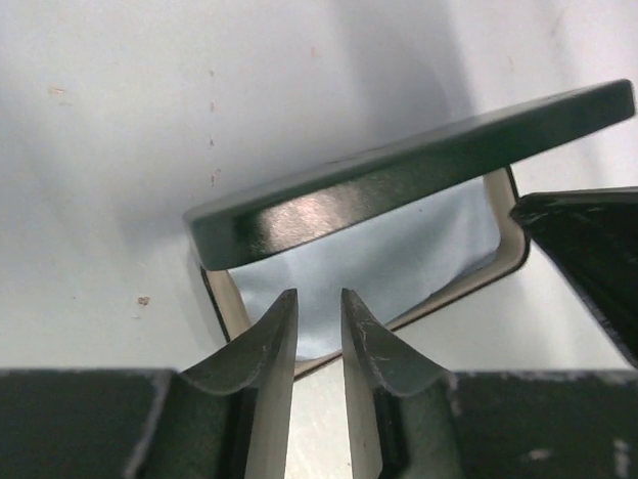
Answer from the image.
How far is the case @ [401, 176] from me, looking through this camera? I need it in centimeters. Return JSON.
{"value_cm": 10.7}
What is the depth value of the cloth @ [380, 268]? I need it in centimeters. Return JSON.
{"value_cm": 19.8}
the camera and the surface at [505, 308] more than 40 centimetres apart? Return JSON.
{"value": false}
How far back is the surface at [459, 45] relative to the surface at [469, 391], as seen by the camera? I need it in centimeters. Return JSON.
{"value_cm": 17.8}
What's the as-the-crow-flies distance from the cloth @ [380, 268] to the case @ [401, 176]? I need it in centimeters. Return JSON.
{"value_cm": 9.6}
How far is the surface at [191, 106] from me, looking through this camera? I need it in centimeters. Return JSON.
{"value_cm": 16.7}
